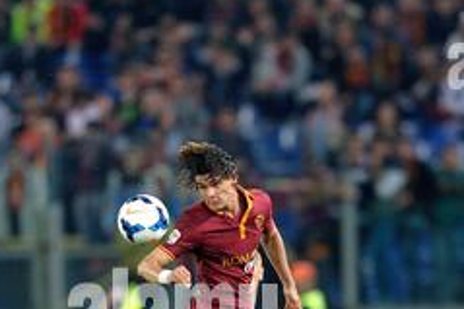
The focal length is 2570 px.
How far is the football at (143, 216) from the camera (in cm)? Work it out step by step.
Edges: (116, 219), (170, 219)
Physical size ~ 29.0 cm
Size in the image = 170 - 116 = 54 px
Depth = focal length * physical size / size in the image = 2570 * 29.0 / 54 = 1380.2 cm
